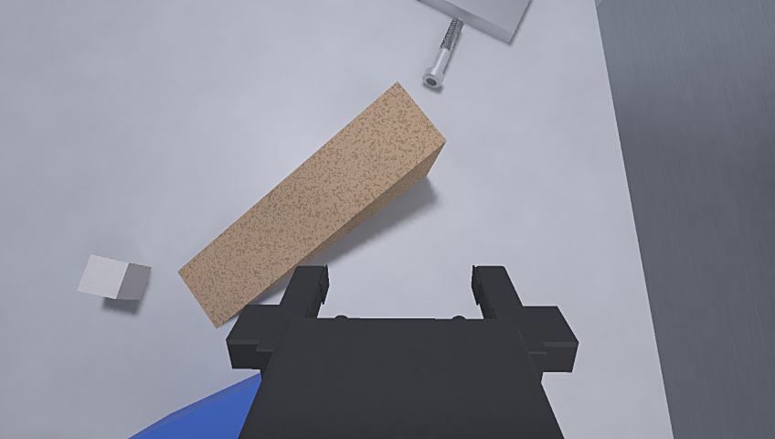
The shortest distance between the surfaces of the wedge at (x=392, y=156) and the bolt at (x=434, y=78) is 4.5 centimetres.
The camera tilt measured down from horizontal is 77°.
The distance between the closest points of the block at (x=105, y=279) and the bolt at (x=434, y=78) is 22.8 centimetres.
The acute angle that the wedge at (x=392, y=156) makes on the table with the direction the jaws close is 38°.
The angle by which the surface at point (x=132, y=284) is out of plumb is 0°.
